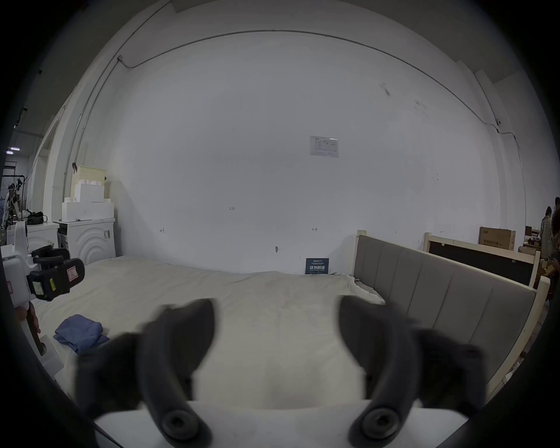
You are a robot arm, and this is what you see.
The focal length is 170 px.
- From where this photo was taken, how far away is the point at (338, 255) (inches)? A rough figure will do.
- 47 inches
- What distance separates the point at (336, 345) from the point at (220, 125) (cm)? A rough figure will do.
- 154 centimetres
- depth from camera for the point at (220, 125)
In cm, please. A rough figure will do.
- 113 centimetres
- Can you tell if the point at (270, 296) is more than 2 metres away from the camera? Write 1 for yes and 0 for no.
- 0
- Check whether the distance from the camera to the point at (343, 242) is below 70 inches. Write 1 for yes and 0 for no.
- 1
